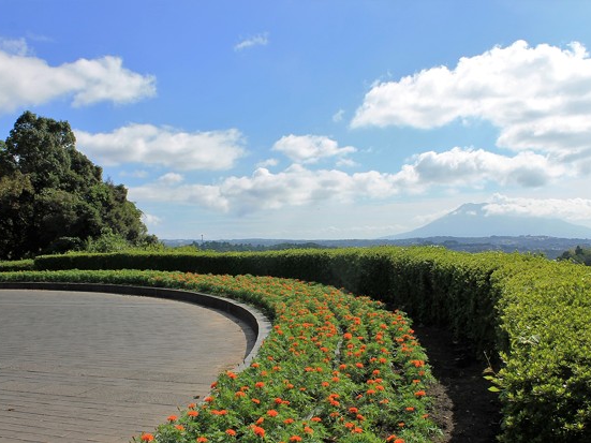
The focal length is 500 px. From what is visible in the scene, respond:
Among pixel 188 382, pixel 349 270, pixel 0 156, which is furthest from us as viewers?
pixel 0 156

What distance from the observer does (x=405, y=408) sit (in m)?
4.17

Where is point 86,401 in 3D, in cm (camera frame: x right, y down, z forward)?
(-209, 180, 503)

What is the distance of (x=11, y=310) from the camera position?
12.4m

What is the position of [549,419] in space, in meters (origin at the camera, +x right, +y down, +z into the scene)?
(1.34, 1.05, 2.61)

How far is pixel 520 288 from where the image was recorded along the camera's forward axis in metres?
5.07

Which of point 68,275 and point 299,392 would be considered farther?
point 68,275

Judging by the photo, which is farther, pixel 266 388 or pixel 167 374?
pixel 167 374

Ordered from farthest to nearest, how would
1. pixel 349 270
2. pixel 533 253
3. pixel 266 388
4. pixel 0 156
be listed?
pixel 0 156 → pixel 349 270 → pixel 533 253 → pixel 266 388

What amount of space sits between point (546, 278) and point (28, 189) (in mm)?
35246

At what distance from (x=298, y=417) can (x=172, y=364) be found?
3237mm

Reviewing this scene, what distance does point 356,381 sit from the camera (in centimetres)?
516

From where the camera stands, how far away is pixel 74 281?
1777 centimetres

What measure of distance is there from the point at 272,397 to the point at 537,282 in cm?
301

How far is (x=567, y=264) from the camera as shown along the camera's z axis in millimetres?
6850

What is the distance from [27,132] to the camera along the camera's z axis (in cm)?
3851

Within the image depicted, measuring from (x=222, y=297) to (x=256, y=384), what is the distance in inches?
313

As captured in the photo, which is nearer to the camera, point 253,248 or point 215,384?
point 215,384

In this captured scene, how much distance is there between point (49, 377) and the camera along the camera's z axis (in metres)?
6.02

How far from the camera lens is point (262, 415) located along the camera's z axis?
363 centimetres

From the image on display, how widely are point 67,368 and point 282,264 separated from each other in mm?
10692

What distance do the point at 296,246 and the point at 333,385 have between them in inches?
588

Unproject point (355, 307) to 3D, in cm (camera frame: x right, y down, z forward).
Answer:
(109, 156, 908)
